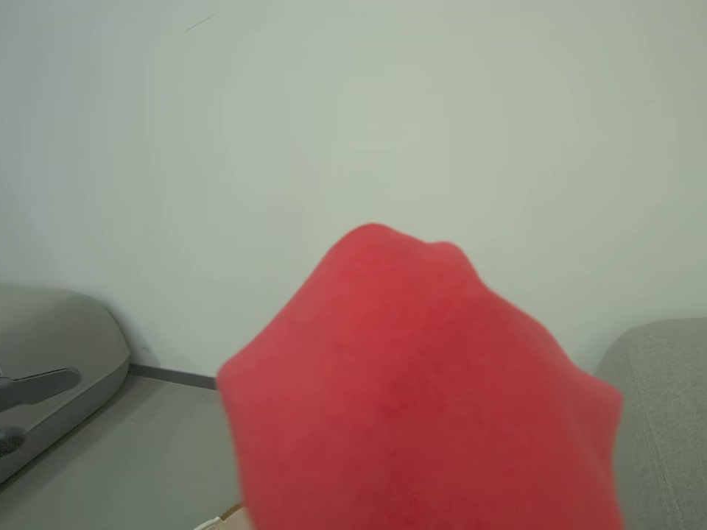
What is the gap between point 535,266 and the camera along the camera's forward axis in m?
0.50

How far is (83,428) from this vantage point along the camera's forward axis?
1034 millimetres

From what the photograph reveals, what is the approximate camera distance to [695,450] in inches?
9.67

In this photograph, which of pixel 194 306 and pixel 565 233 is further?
pixel 194 306

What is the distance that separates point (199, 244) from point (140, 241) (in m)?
0.20

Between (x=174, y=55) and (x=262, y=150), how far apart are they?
22.0 centimetres

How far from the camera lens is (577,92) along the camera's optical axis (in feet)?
1.29

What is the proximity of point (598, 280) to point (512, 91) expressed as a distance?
0.912 feet

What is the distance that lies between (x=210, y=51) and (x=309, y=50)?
18.8cm

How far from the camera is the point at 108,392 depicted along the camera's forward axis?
3.517ft

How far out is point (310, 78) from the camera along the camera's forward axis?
1.805 ft

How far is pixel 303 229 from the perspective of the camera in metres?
0.68

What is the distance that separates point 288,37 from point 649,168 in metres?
0.52

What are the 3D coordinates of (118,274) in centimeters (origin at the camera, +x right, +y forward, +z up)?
(-61.8, 103.2, -2.4)

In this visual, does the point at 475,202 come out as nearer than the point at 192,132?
Yes

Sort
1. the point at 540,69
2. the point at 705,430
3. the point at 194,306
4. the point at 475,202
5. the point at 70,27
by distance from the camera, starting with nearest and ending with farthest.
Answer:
the point at 705,430
the point at 540,69
the point at 475,202
the point at 70,27
the point at 194,306

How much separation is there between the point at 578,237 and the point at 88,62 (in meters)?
0.93

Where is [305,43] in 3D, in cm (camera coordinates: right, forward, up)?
(-6.7, 53.2, 32.0)

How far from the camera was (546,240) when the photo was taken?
1.568ft

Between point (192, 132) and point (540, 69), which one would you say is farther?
point (192, 132)

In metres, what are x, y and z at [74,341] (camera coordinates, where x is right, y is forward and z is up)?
(-0.690, 0.975, -0.190)

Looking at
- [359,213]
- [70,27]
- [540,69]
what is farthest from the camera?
[70,27]

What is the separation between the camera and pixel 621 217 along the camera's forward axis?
1.380ft
